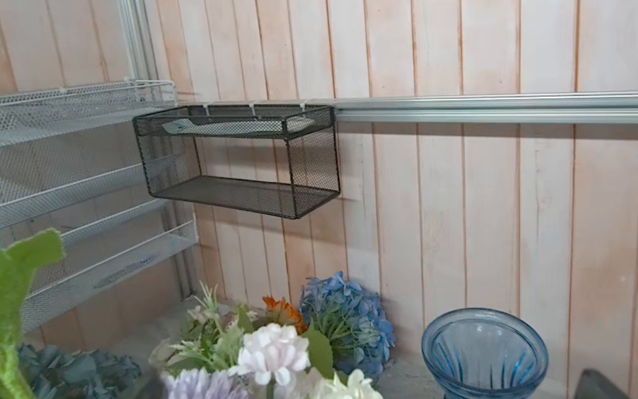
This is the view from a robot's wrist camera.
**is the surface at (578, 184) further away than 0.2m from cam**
yes

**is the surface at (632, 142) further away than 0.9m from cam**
no

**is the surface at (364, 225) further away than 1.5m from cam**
no

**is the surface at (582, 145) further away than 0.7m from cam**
no

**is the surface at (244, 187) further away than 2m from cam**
no

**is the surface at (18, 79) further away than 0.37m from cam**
yes

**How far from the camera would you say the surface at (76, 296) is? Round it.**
Close to 0.72m.

